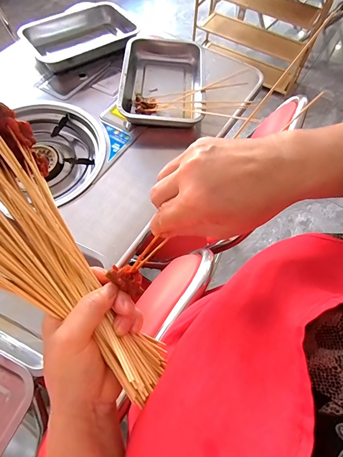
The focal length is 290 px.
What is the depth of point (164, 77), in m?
0.76
